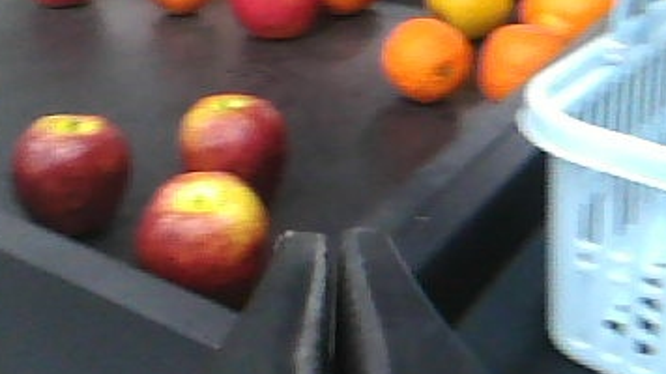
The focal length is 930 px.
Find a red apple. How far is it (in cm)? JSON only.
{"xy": [72, 163], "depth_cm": 60.2}
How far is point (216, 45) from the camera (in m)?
0.969
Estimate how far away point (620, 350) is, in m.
0.476
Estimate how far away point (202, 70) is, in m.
0.910
